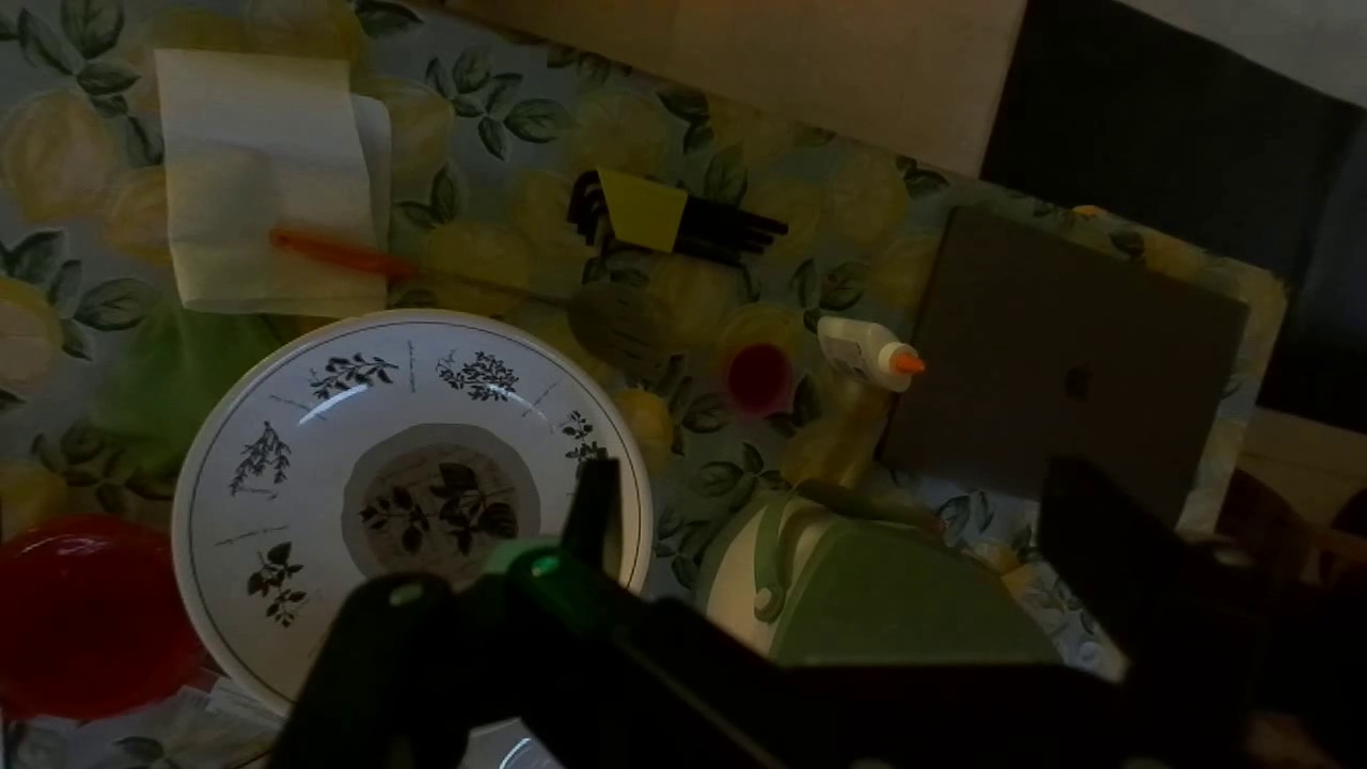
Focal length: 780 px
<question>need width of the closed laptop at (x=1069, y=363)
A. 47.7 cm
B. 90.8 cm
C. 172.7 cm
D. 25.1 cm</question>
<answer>D</answer>
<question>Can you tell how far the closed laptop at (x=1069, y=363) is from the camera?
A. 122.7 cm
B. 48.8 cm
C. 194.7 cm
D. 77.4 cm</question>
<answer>D</answer>
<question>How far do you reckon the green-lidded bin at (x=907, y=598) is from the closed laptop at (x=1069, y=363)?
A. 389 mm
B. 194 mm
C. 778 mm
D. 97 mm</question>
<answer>A</answer>
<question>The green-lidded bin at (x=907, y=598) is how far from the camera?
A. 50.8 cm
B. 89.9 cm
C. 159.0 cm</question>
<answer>A</answer>
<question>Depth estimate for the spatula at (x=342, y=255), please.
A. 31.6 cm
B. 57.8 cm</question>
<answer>B</answer>
